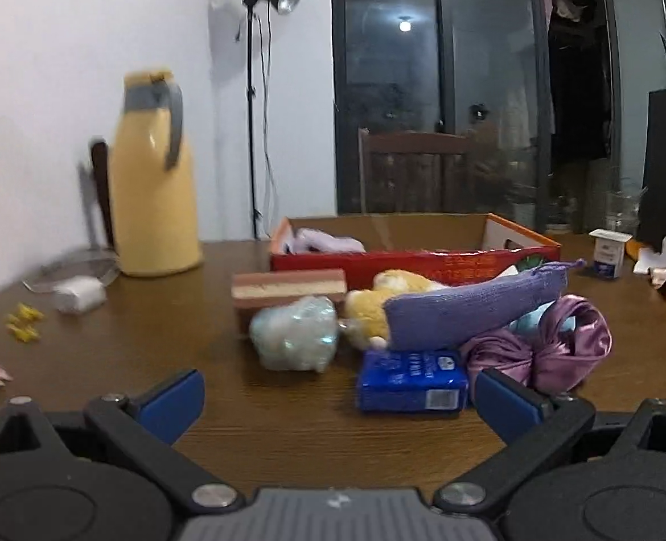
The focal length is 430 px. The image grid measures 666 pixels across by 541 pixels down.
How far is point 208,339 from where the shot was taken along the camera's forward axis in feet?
1.315

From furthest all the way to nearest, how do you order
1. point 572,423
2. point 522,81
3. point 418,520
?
point 522,81
point 572,423
point 418,520

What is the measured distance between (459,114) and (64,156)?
1939 mm

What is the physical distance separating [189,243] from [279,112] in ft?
4.975

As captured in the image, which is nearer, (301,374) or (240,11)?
(301,374)

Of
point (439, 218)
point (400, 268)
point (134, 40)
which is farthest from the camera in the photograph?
point (134, 40)

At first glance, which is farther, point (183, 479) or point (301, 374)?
point (301, 374)

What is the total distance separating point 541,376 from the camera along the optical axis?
0.917 ft

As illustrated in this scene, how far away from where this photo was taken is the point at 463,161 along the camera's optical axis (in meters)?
1.365

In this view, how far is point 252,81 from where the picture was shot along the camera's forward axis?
74.38 inches

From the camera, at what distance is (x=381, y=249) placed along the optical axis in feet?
2.164

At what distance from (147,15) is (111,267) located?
953 millimetres

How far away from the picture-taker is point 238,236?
212.3cm

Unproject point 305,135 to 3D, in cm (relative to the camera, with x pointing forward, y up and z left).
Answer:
(200.3, 65.7, 13.6)

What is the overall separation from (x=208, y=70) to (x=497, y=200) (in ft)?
5.555

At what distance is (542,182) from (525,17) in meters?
0.973

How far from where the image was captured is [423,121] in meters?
2.129

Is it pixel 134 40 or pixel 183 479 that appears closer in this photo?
pixel 183 479

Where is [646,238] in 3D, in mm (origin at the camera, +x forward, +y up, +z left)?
(668, 62, -615)

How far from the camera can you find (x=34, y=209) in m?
0.677

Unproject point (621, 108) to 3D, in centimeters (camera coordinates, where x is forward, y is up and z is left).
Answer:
(199.5, 97.9, -173.7)

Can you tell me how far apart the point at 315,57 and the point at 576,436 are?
6.958 ft

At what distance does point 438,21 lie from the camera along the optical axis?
1.943 metres
